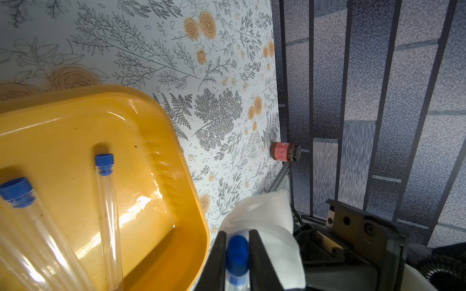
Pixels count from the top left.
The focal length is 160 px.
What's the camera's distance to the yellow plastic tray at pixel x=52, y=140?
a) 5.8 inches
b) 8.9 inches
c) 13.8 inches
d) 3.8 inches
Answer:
a)
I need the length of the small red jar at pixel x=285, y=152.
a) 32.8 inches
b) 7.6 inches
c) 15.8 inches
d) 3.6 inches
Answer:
d)
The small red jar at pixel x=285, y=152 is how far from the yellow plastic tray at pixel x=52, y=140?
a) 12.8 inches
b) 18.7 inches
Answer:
b)
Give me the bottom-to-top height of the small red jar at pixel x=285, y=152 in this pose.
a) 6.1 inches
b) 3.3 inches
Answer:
b)
